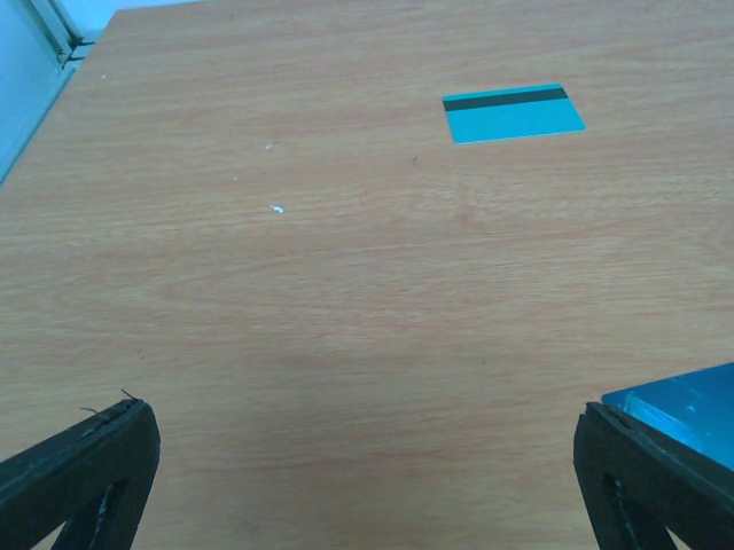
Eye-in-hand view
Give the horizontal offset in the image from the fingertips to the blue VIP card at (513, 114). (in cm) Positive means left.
-9.7
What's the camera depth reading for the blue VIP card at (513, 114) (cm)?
30.5
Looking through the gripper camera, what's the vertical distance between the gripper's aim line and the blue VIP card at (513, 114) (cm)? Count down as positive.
-3.6
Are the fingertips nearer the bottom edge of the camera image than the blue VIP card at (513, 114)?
yes
